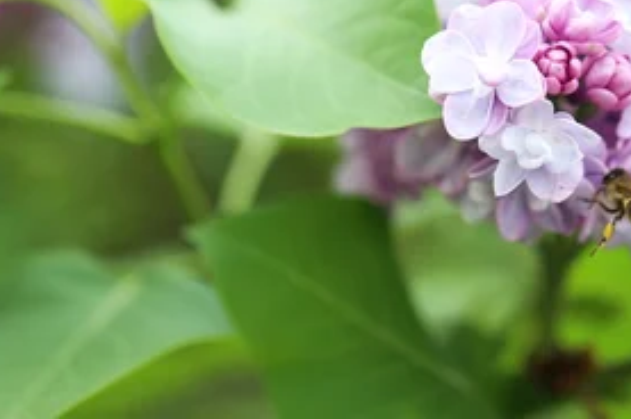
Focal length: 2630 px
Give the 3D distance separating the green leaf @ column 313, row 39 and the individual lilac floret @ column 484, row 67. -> About 4.5 centimeters
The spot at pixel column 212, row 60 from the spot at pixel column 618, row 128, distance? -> About 6.2 centimeters
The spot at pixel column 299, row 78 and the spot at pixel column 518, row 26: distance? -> About 3.9 centimeters
